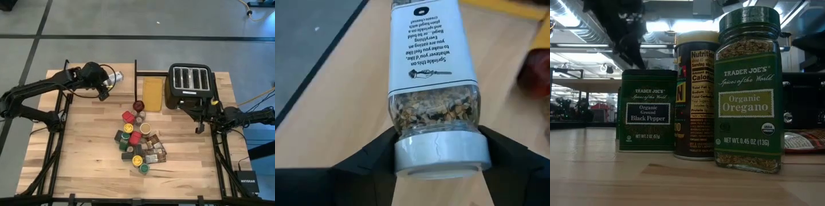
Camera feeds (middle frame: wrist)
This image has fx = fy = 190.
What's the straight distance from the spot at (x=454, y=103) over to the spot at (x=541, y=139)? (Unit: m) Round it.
Roughly 0.26 m
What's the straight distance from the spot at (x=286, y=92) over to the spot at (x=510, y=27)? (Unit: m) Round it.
Roughly 1.69 m
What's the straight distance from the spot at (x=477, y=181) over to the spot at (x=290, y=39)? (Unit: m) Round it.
Roughly 1.96 m
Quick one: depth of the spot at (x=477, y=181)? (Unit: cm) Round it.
Roughly 27 cm
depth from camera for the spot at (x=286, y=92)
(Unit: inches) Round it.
Roughly 58 in
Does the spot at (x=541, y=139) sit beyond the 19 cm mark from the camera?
Yes
